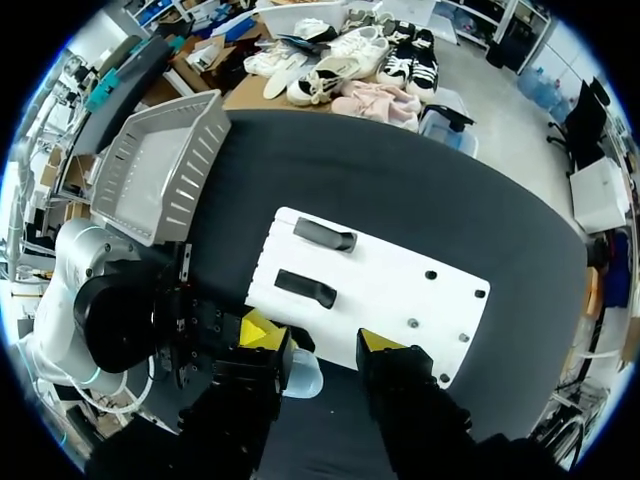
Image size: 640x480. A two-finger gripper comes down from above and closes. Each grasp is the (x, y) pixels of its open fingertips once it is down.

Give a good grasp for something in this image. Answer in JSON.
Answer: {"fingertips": [[319, 255], [332, 220]]}

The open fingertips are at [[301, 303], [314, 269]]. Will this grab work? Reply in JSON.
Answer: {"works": true}

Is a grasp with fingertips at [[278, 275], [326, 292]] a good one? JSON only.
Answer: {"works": false, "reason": "finger_hits_object"}

